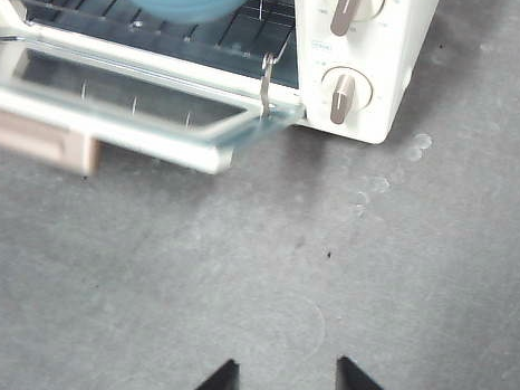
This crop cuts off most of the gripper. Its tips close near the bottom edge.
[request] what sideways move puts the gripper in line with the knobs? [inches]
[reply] right: 1.5 in
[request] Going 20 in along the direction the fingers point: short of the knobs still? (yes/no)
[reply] no
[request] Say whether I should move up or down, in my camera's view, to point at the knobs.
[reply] up
